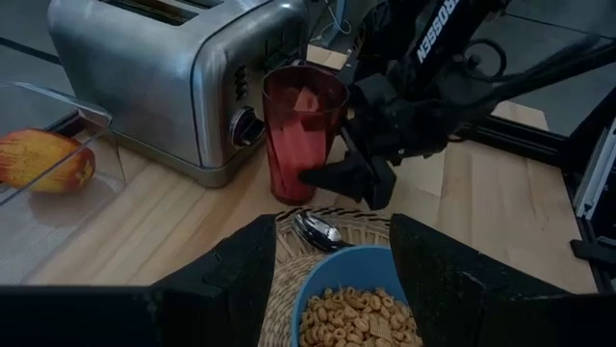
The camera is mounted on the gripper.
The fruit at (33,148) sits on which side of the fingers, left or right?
left

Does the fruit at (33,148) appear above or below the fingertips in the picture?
Above

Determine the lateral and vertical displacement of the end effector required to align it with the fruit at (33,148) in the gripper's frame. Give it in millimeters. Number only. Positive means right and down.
(-306, 29)

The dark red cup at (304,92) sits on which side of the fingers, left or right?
left

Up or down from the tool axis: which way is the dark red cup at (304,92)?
up

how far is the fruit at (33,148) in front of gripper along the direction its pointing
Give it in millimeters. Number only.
222

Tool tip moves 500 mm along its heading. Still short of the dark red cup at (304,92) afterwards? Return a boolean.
False

